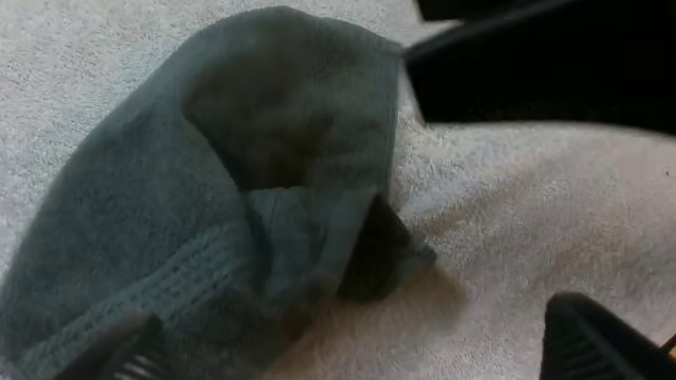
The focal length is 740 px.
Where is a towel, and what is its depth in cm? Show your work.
Location: (262, 206)
Opposite edges: (129, 96), (288, 347)
Size in the image = sqrt((288 - 129)^2 + (347 - 96)^2) = 297 px
Actual size ≈ 16.7 cm
Depth = focal length * actual size / size in the image = 740 * 16.7 / 297 = 41.6 cm
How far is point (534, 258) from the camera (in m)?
0.468
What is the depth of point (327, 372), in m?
0.382
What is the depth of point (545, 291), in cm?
45.6
